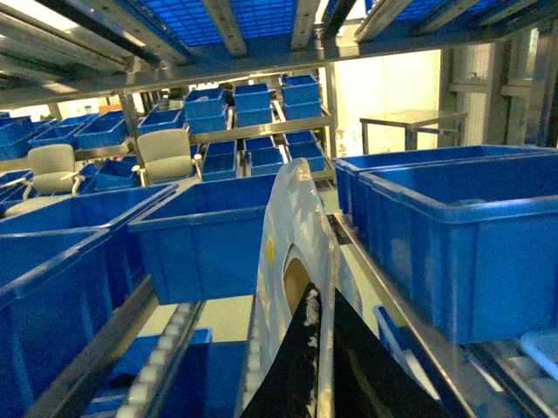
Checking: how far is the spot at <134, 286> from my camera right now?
Around 69.9 cm.

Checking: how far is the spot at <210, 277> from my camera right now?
Around 66.3 cm.

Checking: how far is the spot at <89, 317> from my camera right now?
Around 54.5 cm.

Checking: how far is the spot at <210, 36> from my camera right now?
Around 78.9 cm.

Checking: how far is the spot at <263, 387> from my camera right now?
Around 6.3 cm.

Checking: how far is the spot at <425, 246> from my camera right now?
Around 41.9 cm.

